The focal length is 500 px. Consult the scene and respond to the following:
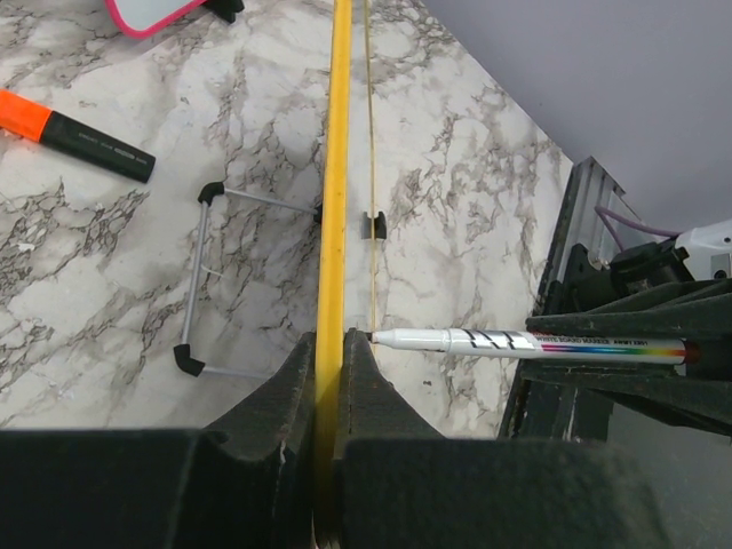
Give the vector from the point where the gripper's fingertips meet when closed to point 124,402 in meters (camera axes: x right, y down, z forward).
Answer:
(-0.143, 0.060, 0.159)

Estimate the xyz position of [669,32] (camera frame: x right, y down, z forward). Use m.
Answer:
(0.406, -0.323, 0.664)

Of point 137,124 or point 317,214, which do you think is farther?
point 317,214

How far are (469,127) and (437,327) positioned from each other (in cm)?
31.3

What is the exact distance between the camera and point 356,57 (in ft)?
1.920

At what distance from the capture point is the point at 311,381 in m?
0.106

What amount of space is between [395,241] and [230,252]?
17.5 cm

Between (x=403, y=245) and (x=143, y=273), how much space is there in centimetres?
25.2

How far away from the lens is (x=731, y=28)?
635mm

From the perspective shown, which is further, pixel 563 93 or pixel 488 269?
pixel 563 93

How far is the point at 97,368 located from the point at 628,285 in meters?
0.528

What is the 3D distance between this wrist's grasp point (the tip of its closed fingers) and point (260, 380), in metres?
0.233

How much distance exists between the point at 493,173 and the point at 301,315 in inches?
14.61

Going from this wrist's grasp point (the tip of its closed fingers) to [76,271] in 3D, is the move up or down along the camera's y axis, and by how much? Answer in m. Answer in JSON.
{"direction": "up", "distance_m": 0.022}

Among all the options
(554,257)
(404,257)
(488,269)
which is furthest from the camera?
(554,257)

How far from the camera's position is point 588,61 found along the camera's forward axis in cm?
72.7

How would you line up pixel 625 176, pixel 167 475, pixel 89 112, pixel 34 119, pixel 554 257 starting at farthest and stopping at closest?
pixel 625 176
pixel 554 257
pixel 89 112
pixel 34 119
pixel 167 475

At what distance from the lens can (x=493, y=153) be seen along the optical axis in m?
0.673

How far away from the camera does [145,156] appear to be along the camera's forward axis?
1.200ft

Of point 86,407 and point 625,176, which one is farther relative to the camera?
point 625,176

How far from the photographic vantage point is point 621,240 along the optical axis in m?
0.776

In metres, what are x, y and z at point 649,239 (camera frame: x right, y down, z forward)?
(0.479, -0.059, 0.841)

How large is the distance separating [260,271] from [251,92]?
7.35 inches

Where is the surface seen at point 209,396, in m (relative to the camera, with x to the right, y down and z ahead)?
(-0.108, 0.084, 0.339)

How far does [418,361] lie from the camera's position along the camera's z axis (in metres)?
0.454

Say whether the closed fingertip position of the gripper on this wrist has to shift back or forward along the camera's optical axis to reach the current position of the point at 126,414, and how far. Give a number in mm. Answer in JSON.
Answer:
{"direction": "forward", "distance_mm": 157}

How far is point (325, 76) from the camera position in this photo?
53.9 cm
